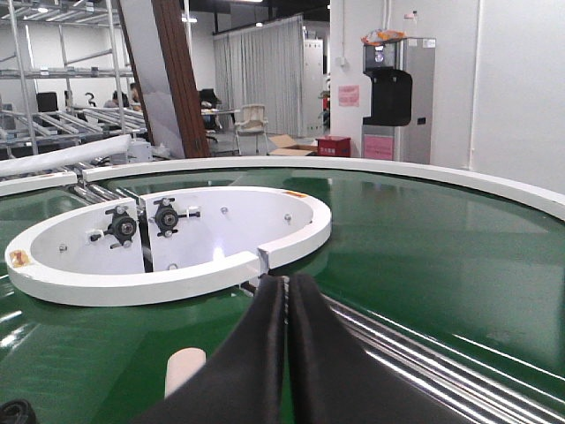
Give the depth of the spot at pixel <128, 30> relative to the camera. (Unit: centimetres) 225.6 cm.
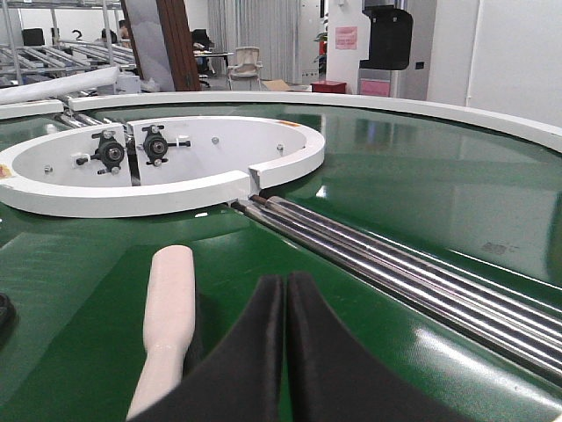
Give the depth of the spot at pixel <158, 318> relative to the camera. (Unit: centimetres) 31.2 cm.
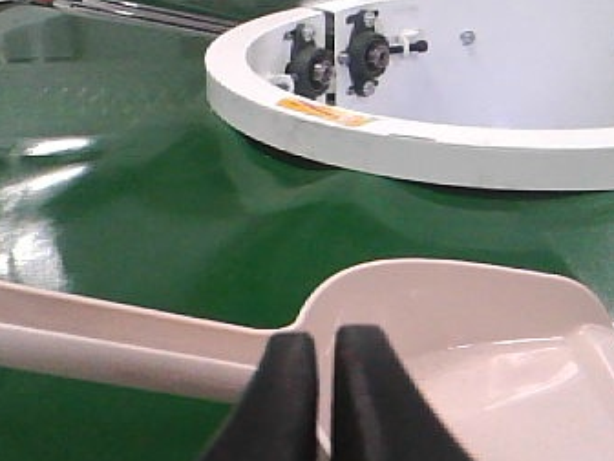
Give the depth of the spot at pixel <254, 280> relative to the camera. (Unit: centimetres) 52.3 cm.
